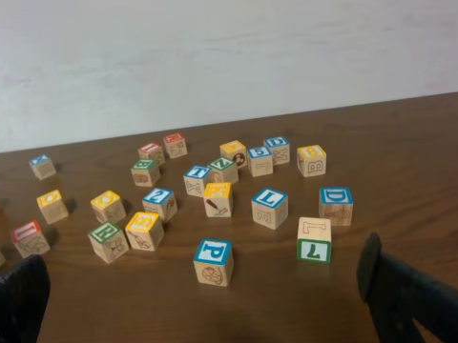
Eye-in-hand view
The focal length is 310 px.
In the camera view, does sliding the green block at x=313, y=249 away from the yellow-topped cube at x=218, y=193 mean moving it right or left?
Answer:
Right.
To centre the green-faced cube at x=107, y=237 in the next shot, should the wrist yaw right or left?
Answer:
Left.
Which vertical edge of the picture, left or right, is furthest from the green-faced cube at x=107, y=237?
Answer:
Right.
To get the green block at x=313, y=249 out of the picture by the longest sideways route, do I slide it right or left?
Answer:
Left.
